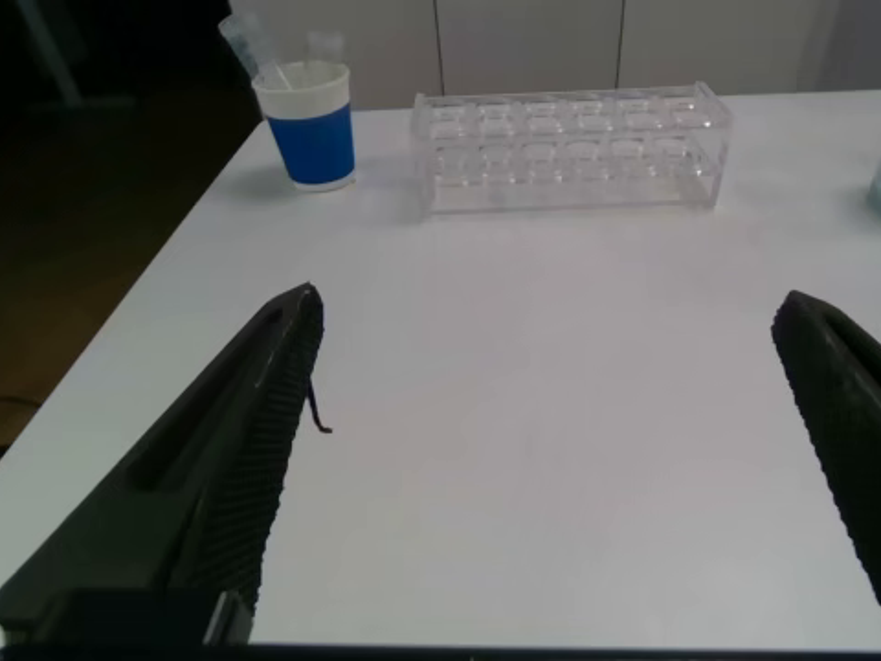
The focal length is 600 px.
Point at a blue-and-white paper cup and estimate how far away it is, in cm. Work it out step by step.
Location: (309, 111)
Endpoints: (299, 64), (308, 190)
Apparent span = sqrt((308 - 299)^2 + (190 - 64)^2) = 126 px
Real span: about 10.5 cm
Depth = focal length * real span / apparent span = 600 * 10.5 / 126 = 50.0 cm
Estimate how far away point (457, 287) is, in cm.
40.6
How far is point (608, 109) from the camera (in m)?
0.47
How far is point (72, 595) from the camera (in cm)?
6.1
